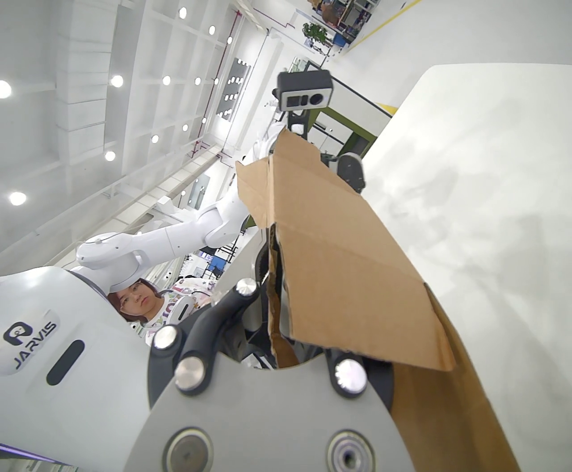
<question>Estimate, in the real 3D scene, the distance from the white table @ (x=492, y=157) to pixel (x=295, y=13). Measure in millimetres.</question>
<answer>5785</answer>
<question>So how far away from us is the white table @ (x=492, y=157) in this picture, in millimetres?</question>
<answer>240</answer>
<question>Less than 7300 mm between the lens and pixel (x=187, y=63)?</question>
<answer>yes</answer>
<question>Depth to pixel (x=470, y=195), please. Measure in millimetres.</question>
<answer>250</answer>
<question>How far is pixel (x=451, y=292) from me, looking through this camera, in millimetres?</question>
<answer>227</answer>
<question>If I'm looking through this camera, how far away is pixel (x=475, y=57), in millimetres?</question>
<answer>1123</answer>
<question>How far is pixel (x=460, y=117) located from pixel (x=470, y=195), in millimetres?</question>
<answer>148</answer>
